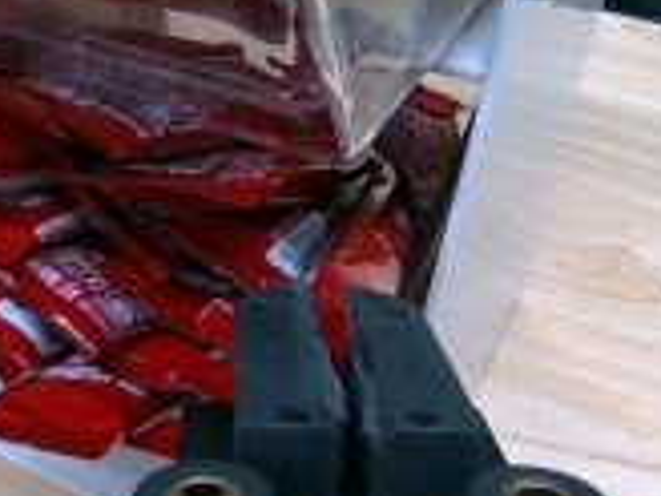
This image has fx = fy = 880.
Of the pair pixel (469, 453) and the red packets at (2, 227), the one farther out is the red packets at (2, 227).
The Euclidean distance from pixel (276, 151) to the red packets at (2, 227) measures forty-nine millimetres.
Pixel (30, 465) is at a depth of two hundred twenty-six millimetres.
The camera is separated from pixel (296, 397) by eighty-four millimetres.
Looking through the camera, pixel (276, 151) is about one hundred twenty-two millimetres away.
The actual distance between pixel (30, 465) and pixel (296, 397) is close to one hundred sixty-eight millimetres.
